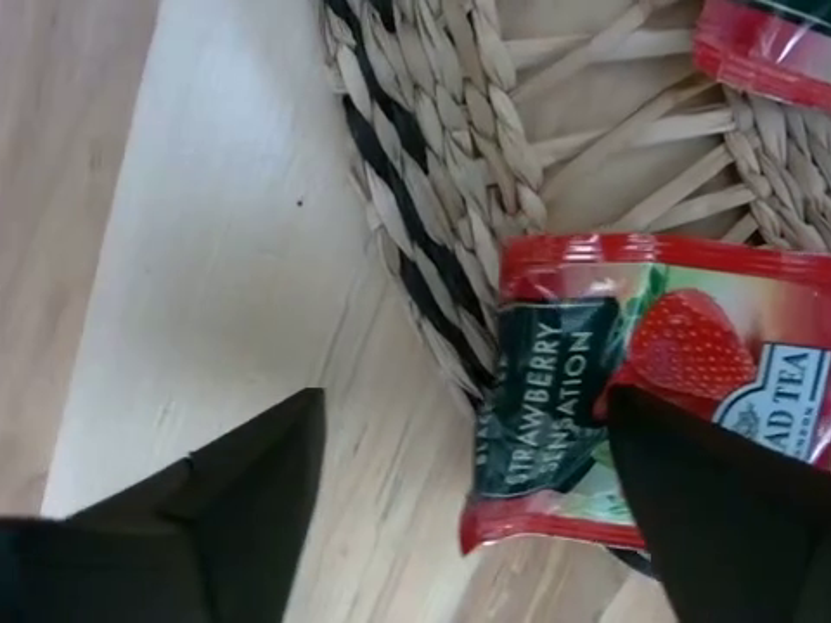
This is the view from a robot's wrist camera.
If this photo were mirrored horizontally, which would appear on the left, the red strawberry sachet at (733,327) or the dark label at (541,433)?
The red strawberry sachet.
For the red strawberry sachet at (733,327) to be kept by the crop, which half of the frame should be trimmed off, right or left?
Left.
Which direction, right or left, would a camera pan that heads away from the dark label at (541,433)?
Left.
